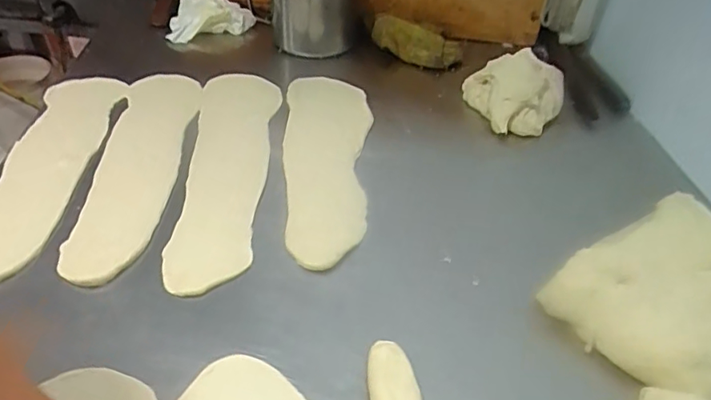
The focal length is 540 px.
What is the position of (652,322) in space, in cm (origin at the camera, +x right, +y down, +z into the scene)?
(23.5, 9.7, 43.0)

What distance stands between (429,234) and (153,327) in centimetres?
43.2

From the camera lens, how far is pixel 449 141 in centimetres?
74.0

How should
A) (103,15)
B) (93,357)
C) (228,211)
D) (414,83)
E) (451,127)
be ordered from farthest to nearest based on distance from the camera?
(103,15), (414,83), (451,127), (228,211), (93,357)

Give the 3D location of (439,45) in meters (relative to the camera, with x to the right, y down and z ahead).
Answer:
(0.124, -0.227, 0.798)

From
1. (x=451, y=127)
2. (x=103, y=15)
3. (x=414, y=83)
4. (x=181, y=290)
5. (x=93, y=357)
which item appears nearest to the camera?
(x=93, y=357)

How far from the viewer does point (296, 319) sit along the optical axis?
472 millimetres

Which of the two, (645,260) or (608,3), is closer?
(645,260)

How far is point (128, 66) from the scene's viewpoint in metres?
1.166

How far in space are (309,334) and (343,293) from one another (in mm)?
52

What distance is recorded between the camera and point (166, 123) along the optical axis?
693mm

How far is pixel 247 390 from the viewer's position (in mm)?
413

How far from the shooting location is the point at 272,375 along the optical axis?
1.393 ft

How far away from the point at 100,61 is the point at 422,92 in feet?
2.528

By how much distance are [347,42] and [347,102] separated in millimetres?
154

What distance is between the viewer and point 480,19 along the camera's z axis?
91.5 cm

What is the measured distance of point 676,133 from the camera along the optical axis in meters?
0.816

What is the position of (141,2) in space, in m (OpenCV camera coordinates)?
(-0.433, -0.399, 1.102)

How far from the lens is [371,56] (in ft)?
2.723

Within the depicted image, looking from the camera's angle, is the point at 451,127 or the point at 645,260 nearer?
the point at 645,260

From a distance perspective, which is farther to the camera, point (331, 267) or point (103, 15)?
point (103, 15)

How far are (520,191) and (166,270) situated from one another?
46.5 centimetres

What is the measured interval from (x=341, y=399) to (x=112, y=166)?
1.268 feet
